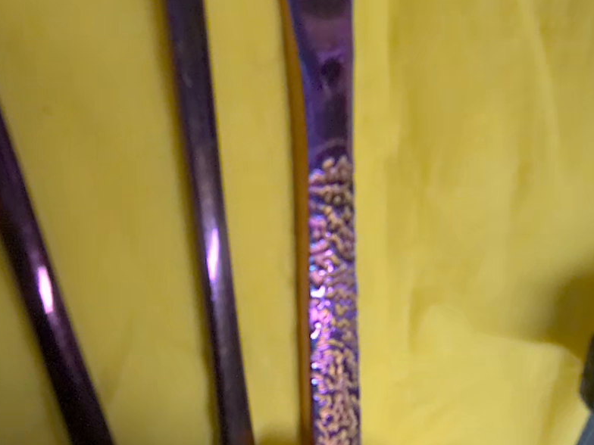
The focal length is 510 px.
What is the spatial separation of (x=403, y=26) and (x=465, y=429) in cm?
8.5

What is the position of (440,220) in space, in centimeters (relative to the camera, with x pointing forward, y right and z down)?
(9.4, 2.5, 0.0)

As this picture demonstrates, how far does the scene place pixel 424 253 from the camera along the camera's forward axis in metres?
0.097

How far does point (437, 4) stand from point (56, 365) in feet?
0.236

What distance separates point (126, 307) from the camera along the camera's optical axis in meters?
0.068

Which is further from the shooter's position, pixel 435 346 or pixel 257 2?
pixel 435 346

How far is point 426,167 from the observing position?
0.089 m

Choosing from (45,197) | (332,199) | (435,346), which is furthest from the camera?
(435,346)

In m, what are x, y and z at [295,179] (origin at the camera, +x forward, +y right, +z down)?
(0.080, -0.001, -0.006)

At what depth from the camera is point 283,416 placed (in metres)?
0.093

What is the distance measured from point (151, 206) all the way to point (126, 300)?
13mm

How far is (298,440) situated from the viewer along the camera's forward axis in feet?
0.320

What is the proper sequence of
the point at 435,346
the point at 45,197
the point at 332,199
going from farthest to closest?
the point at 435,346, the point at 332,199, the point at 45,197

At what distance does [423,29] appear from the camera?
81 millimetres

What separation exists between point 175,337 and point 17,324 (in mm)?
23

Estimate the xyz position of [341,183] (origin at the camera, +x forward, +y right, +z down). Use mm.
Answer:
(83, 7, -5)

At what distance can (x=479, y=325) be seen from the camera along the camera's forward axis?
4.27 inches

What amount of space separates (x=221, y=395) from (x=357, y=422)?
0.106 ft

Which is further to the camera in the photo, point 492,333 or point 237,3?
point 492,333

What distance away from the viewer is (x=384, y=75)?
0.082 meters

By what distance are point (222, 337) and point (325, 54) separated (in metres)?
0.042

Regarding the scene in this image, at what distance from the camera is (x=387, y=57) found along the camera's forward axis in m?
0.081
